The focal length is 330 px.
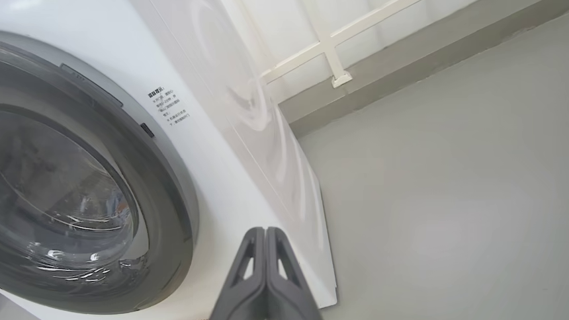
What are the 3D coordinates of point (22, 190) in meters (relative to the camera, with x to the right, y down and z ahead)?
(-0.446, 0.049, 0.511)

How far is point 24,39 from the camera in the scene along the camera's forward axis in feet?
1.18

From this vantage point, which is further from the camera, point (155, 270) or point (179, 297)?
point (179, 297)

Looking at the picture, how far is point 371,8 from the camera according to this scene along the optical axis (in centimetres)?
128.1

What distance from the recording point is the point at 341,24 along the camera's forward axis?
130.5 cm

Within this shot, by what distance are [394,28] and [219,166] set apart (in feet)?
3.87

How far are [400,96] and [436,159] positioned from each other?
407mm

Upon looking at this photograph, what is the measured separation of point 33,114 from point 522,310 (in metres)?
0.71

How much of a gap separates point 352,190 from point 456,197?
0.847 ft

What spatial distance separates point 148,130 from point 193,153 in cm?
6.6

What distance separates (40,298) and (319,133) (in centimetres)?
100.5

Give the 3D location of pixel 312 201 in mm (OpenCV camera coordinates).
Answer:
(65, 100, 776)

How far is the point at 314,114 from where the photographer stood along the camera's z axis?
1272 mm

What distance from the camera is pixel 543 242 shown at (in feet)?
1.78

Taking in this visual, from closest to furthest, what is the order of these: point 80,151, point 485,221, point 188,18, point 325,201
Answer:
1. point 80,151
2. point 188,18
3. point 485,221
4. point 325,201

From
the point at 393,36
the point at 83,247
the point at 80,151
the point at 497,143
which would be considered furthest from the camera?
the point at 393,36

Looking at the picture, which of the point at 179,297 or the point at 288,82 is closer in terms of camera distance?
the point at 179,297

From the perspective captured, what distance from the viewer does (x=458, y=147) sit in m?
0.84

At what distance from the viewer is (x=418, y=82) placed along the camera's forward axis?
120.2 cm

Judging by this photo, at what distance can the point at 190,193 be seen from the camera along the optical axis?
16.72 inches

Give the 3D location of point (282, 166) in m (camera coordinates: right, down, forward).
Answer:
(-0.005, 0.013, 0.641)

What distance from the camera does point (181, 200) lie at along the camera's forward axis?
40.0 centimetres

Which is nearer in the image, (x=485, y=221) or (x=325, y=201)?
(x=485, y=221)
